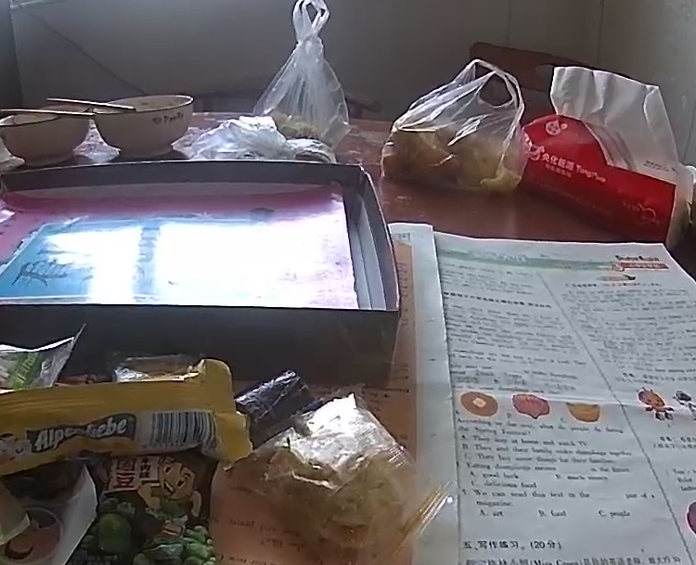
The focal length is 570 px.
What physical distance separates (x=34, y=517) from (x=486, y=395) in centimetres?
20.7

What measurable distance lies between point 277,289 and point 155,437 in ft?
0.497

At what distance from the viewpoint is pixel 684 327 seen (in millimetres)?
345

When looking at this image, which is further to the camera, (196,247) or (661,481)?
(196,247)

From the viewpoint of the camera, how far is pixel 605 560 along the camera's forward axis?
18.5 centimetres

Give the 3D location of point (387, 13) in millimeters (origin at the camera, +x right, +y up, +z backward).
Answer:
(128, 685, -1335)

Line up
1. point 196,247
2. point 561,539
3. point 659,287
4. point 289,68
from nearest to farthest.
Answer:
point 561,539
point 196,247
point 659,287
point 289,68

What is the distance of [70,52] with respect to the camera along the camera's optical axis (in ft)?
4.289

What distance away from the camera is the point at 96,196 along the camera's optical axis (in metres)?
0.436

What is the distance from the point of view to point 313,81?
619 millimetres

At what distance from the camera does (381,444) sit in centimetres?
18.4

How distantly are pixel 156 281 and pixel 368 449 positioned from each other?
0.184 meters

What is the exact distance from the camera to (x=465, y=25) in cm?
135.1

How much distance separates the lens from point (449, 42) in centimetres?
136.9

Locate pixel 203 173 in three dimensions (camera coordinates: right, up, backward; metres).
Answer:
(-0.111, 0.090, -0.440)

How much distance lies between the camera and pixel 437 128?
54.8cm

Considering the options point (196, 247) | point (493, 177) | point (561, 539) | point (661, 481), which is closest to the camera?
point (561, 539)

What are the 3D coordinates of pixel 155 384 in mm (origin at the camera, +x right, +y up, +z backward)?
(-62, -33, -176)

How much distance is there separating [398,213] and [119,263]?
234mm

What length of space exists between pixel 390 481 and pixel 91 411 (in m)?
0.098

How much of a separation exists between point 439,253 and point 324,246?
89 millimetres

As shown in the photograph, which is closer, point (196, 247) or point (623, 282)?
point (196, 247)

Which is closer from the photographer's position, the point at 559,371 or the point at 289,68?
the point at 559,371
